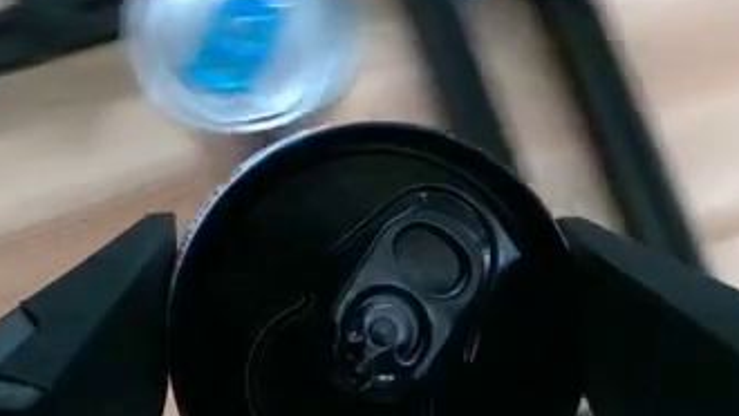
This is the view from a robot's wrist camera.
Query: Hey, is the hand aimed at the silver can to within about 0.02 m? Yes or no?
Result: No
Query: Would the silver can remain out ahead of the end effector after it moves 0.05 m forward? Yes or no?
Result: Yes
